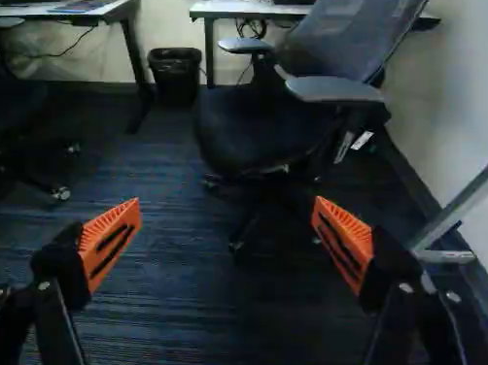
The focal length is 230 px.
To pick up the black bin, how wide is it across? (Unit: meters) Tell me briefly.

Edge to edge, the black bin spans 0.32 m.

